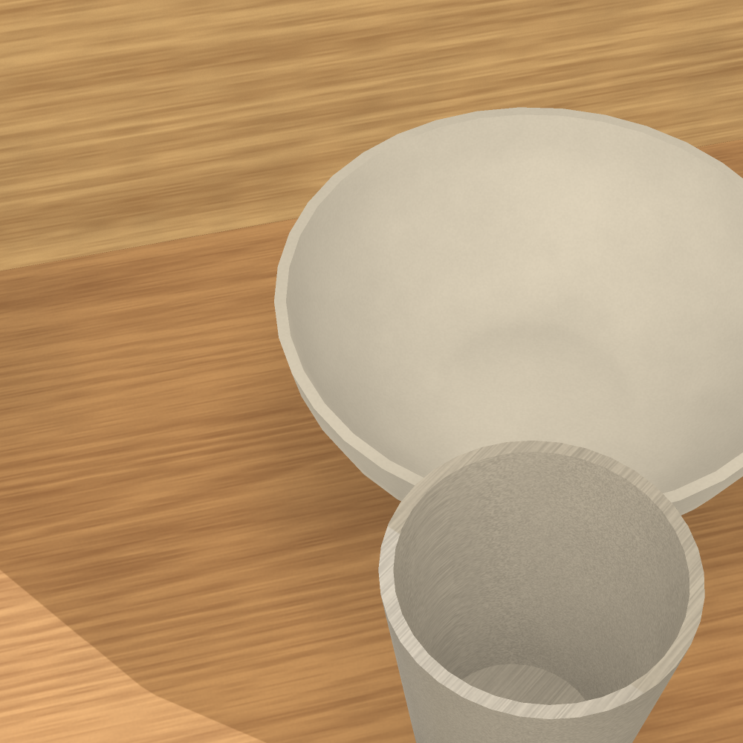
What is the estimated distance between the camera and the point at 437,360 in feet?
1.534

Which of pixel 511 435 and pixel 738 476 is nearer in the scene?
pixel 738 476

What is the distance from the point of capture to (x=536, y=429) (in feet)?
1.486

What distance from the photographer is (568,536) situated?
372 mm

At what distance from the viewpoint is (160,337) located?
18.84 inches

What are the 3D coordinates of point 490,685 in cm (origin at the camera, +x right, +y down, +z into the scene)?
(2.9, 7.6, 40.4)

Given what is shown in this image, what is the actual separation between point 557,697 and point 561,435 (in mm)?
79

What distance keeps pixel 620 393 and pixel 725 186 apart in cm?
6.3

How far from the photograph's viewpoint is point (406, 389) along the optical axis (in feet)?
1.510

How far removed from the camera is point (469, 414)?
0.456m

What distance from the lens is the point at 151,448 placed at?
45.4 centimetres

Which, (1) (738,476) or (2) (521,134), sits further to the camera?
(2) (521,134)

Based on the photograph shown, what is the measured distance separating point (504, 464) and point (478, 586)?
4.0 cm

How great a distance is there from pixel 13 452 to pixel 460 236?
140mm

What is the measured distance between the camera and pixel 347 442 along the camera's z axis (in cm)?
39.5

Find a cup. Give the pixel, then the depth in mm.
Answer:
(537, 597), 389 mm

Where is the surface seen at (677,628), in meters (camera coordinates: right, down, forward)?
(0.062, 0.052, 0.336)

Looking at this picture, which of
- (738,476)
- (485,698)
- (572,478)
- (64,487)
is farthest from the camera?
(64,487)
